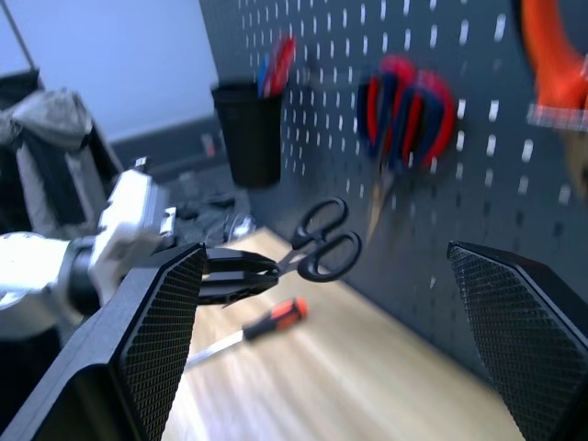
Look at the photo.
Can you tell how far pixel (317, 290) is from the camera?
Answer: It's roughly 501 millimeters from the lens.
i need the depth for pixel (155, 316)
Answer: About 71 millimeters from the camera.
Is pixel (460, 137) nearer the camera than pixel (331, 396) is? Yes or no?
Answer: Yes
